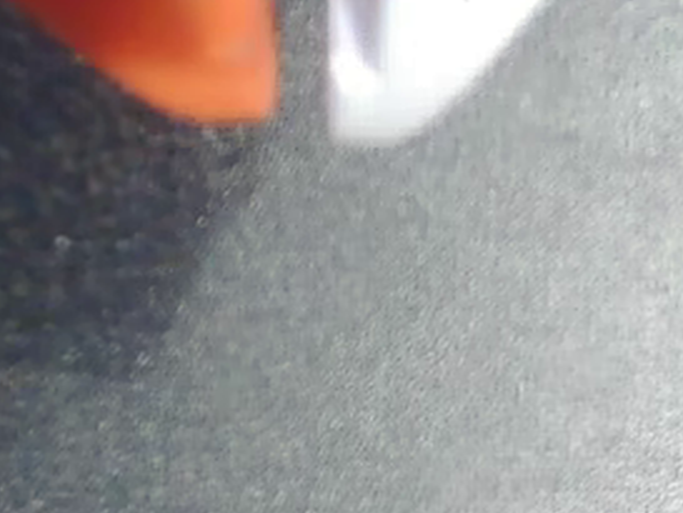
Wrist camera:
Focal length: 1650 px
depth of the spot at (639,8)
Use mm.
Approx. 139mm
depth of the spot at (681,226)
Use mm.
Approx. 139mm
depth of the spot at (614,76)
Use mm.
Approx. 139mm
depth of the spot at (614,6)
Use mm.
Approx. 139mm
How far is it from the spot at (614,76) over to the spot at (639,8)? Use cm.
Approx. 0.6cm
